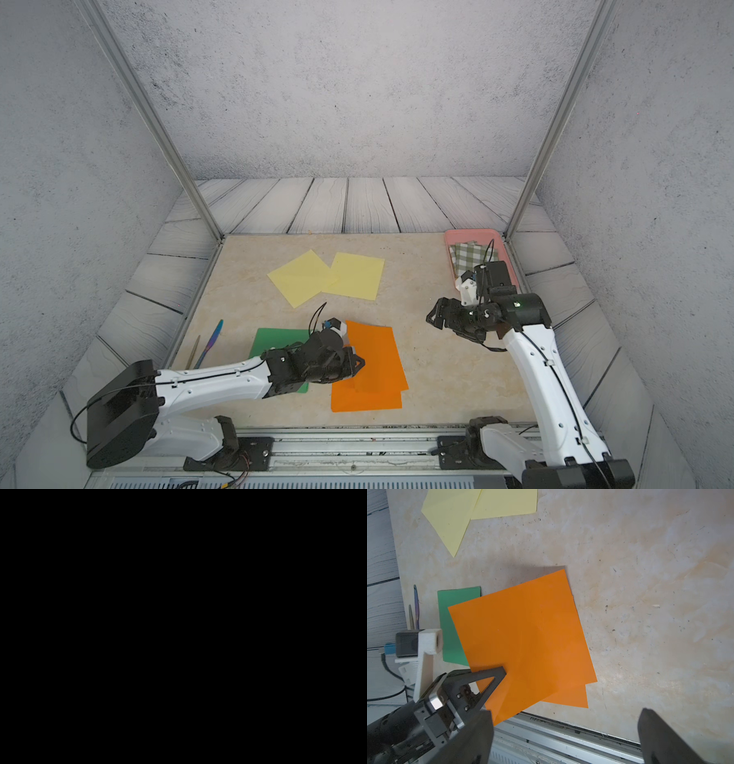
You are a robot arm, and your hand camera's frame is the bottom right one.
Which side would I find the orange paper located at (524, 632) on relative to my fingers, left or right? left
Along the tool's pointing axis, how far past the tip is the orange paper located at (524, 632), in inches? roughly 7.2 in
